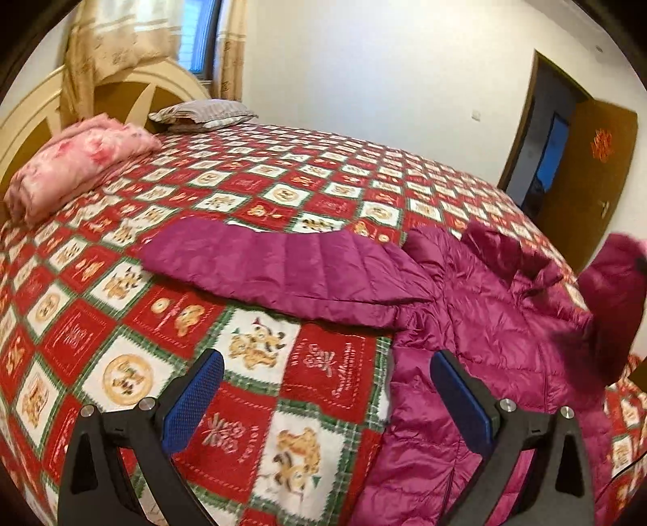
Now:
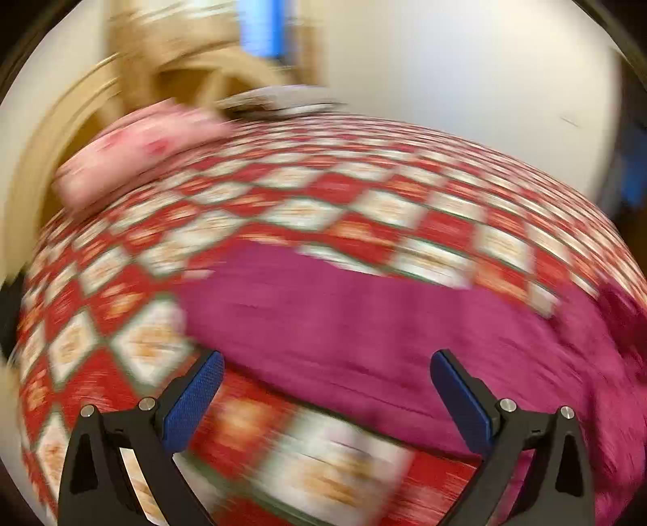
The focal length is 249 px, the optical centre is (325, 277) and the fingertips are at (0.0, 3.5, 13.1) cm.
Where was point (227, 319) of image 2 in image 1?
[176, 258]
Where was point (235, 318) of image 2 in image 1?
[181, 258]
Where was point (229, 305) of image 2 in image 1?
[175, 251]
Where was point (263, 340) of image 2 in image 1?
[200, 267]
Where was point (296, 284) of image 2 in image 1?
[218, 238]
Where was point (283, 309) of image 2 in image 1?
[211, 250]
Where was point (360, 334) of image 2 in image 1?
[263, 261]
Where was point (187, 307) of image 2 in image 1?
[144, 259]
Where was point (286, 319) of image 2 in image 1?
[215, 255]
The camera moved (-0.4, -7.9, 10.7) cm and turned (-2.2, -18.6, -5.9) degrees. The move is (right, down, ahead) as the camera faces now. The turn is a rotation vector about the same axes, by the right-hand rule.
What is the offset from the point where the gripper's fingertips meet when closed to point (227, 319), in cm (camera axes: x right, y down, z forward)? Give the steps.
Match in image 1: (176, 258)
Lens distortion: too large to triangulate
Depth by eye ≈ 18.2 cm
Right of the camera ≈ -7.7 cm
Down from the camera ≈ 3.3 cm
Offset = (right, down, depth) - fingertips = (-7.7, 3.3, 18.2) - (0.0, 3.5, 13.1) = (-7.7, -0.2, 5.1) cm
If I closed now, would that point be between the fingertips? no
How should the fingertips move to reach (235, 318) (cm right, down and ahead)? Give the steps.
Match in image 1: (181, 258)
Lens distortion: too large to triangulate
Depth by eye ≈ 18.4 cm
Right of the camera ≈ -7.1 cm
Down from the camera ≈ 3.2 cm
Offset = (right, down, depth) - fingertips = (-7.1, 3.2, 18.4) - (0.0, 3.5, 13.1) = (-7.1, -0.3, 5.3) cm
If I closed now, would that point be between the fingertips? no
